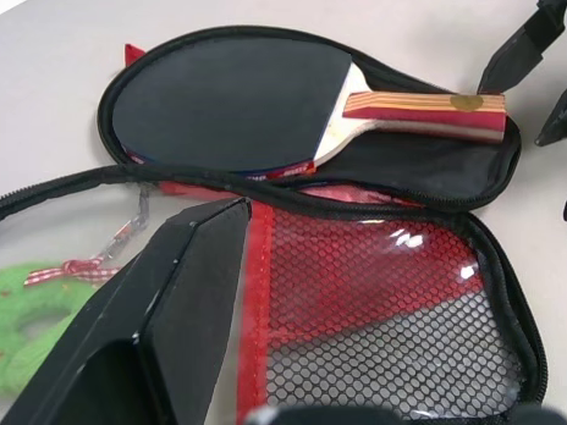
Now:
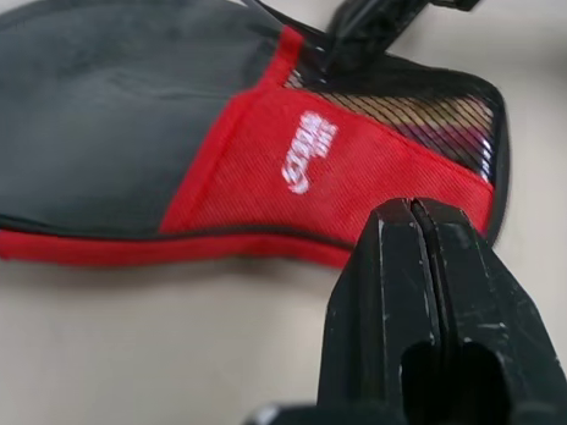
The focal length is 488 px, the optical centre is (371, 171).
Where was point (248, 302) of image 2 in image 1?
out of view
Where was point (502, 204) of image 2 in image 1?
out of view
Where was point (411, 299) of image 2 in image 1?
on the gripper
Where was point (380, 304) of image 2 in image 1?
on the gripper
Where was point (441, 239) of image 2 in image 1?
on the gripper
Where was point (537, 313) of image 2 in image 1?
on the gripper
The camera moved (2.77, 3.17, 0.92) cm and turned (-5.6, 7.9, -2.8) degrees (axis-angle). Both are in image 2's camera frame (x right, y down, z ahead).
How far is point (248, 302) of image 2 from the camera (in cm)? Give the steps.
Match in image 1: out of view, so can't triangulate
Depth ~ 18.5 cm
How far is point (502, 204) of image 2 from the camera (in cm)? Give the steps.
Match in image 1: out of view, so can't triangulate
Depth ~ 20.3 cm
